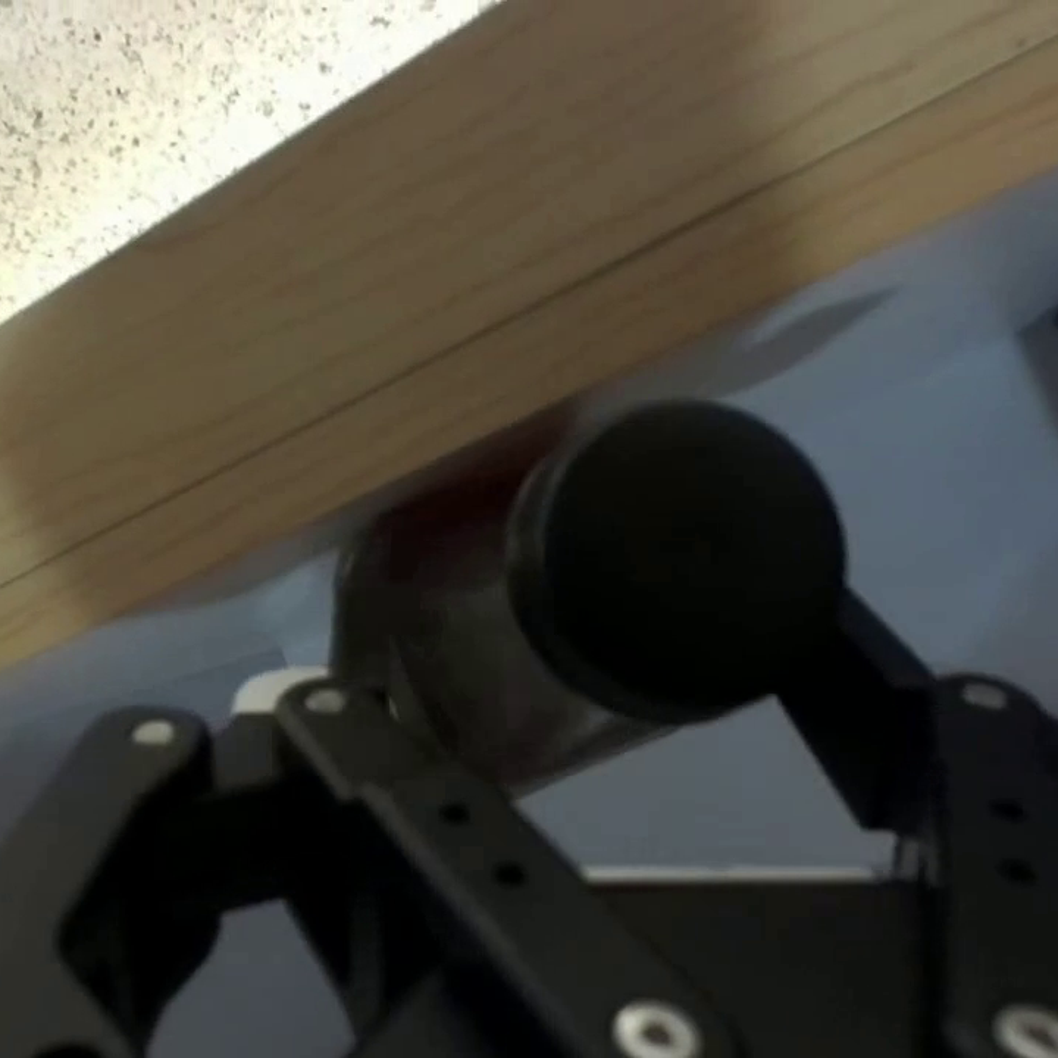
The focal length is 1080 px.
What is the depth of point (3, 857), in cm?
9.6
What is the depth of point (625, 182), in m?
0.183
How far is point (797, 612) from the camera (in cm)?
13.7
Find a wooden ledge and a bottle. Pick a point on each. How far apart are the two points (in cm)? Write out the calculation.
Wooden ledge: at (243, 454), depth ≈ 21.1 cm
Bottle: at (625, 565), depth ≈ 13.6 cm
Gap in the image plane ≈ 6.2 cm
Depth gap = 21.1 - 13.6 = 7.5 cm
Total distance = √(gap in the image plane² + depth gap²) = √(6.2² + 7.5²) = 9.7 cm
